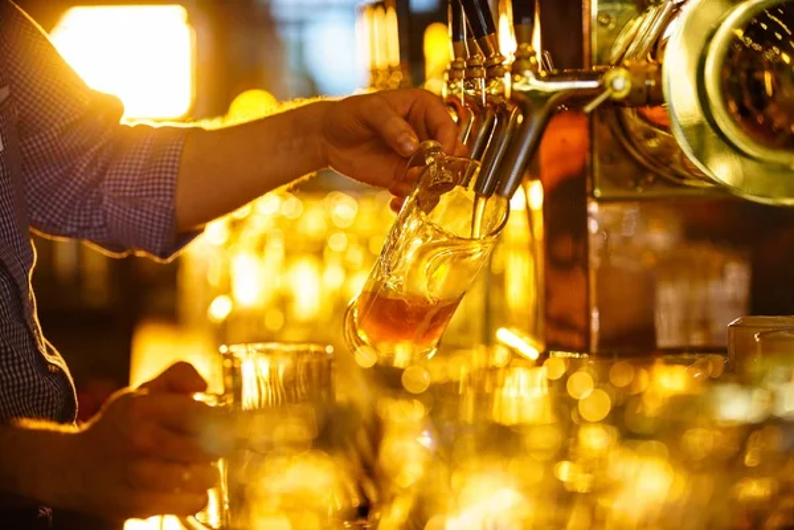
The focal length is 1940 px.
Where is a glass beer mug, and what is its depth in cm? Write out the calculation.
Location: (426, 261)
Opposite edges: (379, 362), (471, 160)
Size in the image = sqrt((471 - 379)**2 + (362 - 160)**2) = 222 px
Real size ~ 17.0 cm
Distance from the camera = focal length * real size / size in the image = 1940 * 17.0 / 222 = 148.6 cm
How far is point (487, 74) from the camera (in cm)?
148.8
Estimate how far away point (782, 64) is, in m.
1.453
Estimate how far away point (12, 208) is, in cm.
179.1
